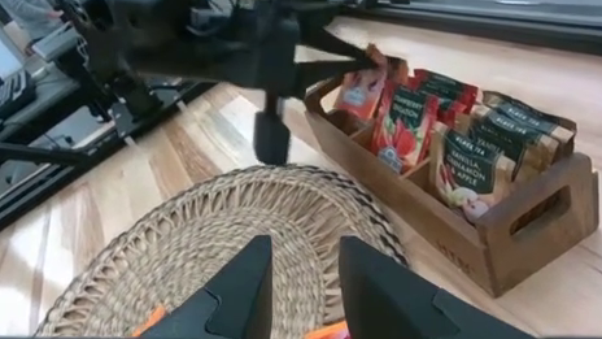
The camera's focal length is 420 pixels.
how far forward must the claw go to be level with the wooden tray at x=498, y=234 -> 10.2 centimeters
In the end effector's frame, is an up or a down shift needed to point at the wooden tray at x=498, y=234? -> Down
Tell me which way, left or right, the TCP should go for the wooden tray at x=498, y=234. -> Right
